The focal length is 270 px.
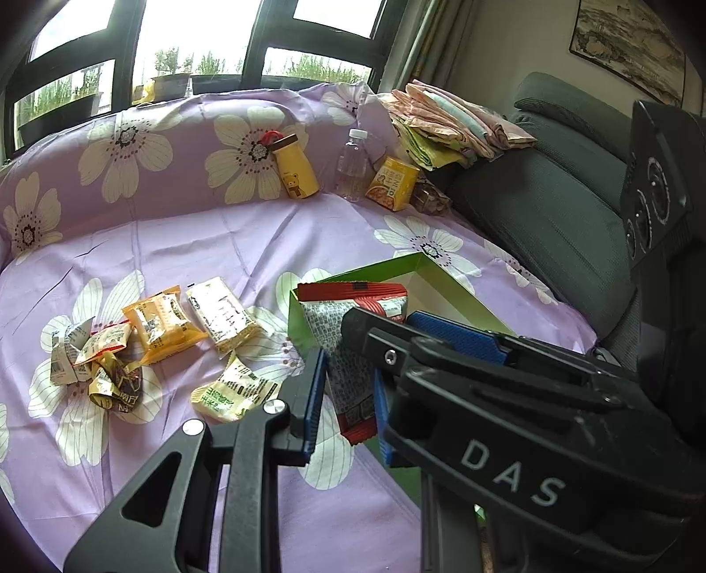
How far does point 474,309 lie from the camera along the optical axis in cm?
32.5

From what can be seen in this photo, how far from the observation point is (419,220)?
0.639m

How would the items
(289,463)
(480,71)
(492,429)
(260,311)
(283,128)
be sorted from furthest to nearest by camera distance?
1. (480,71)
2. (283,128)
3. (260,311)
4. (289,463)
5. (492,429)

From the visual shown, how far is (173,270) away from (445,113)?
772 millimetres

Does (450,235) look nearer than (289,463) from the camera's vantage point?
No

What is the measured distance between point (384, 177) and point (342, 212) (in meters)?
0.161

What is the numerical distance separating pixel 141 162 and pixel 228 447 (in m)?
0.571

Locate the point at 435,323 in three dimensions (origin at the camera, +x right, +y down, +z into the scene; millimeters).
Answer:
(43, 18, 136)

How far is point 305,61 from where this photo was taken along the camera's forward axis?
96.6 cm

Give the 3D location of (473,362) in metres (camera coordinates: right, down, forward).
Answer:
(0.031, 0.019, 0.063)

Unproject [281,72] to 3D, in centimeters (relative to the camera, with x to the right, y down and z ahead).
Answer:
(-34.5, -103.2, 95.9)

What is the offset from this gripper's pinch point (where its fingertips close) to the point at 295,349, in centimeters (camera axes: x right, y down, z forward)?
(-6.5, 3.4, 16.2)

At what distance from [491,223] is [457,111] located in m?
0.352

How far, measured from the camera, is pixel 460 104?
0.639 meters

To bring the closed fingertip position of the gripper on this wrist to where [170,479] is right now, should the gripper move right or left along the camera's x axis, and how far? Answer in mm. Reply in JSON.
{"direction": "left", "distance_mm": 51}

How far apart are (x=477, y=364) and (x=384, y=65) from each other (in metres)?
1.620

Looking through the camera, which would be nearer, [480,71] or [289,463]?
[289,463]

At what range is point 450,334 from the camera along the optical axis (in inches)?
5.08

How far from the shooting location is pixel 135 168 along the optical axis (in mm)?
365

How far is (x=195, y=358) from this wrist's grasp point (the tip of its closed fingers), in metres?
0.213

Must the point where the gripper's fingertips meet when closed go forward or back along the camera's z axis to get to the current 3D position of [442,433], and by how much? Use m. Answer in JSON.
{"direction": "back", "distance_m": 0.090}

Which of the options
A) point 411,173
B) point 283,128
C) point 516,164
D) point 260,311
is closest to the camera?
point 260,311

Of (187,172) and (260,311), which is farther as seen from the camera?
(187,172)

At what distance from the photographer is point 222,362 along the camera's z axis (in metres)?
0.255

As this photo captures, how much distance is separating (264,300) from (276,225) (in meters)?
0.181

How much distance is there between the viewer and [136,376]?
199mm

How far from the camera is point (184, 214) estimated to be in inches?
16.81
